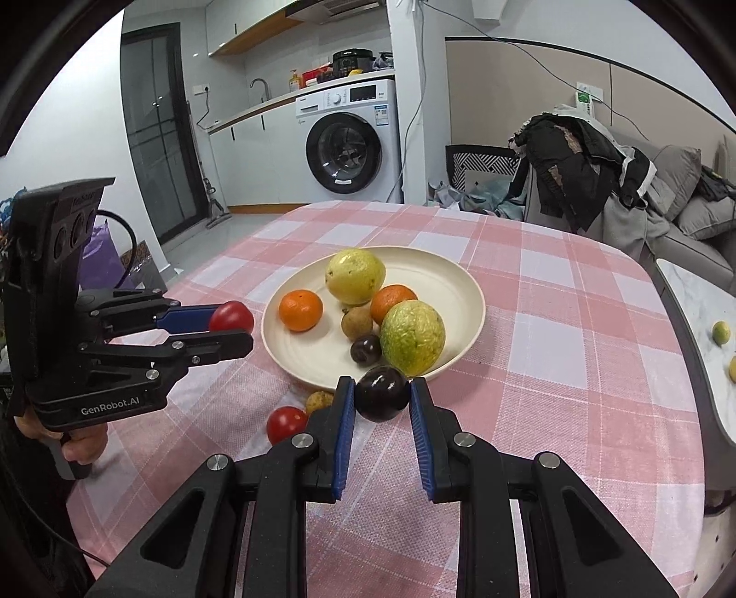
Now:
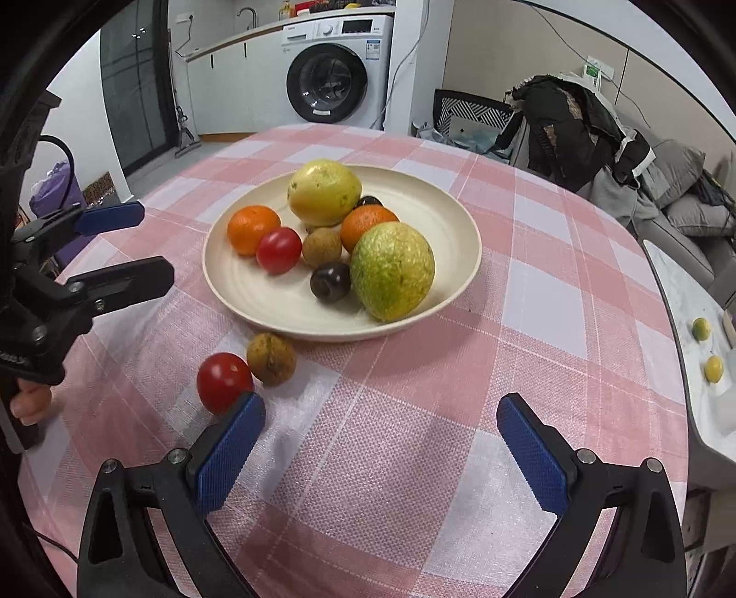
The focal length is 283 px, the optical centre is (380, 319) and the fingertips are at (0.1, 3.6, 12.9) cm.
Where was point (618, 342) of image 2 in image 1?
[620, 368]
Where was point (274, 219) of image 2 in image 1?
[317, 301]
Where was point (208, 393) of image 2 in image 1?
[276, 436]
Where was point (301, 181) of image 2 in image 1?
[336, 269]
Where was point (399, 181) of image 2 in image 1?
[416, 257]
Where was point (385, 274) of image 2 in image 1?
[403, 341]
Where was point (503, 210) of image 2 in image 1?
[510, 268]
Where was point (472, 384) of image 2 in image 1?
[482, 421]
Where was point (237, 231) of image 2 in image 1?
[287, 312]
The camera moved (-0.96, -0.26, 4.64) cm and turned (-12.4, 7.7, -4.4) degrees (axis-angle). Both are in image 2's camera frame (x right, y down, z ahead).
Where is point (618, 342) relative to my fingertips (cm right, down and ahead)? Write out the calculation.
In image 1: (620, 368)
Lens distortion: large, but it has little effect on this depth
With the camera's turn undone = (620, 368) rotated by (12.4, -7.7, 4.4) degrees = (556, 319)
Disparity in x = 556 − 618 = -62 px
Pixels from centre = 556 − 380 = 176 px
Depth = (focal length × move right − pixels from centre × move ahead) / disparity = (283 × (-0.96) − 176 × 4.64) / (-62) = (-271.68 − 816.64) / (-62) = -1088.32 / (-62) = 17.6 cm
Right of the camera ≈ 20.2 cm
Down from the camera ≈ 1.9 cm
Offset = (right, down, depth) − fingertips = (20.2, 1.9, 17.6) − (0.1, 3.6, 12.9) = (20.1, -1.7, 4.7) cm
Would closing now pinch that exact spot? no
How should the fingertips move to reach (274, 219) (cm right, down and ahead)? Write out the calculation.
In image 1: (317, 301)
Lens distortion: too large to triangulate
Depth ≈ 18.4 cm
Right of the camera ≈ -7.6 cm
Down from the camera ≈ -7.2 cm
Offset = (right, down, depth) − fingertips = (-7.6, -7.2, 18.4) − (0.1, 3.6, 12.9) = (-7.7, -10.8, 5.5) cm
Would closing now pinch that exact spot? no
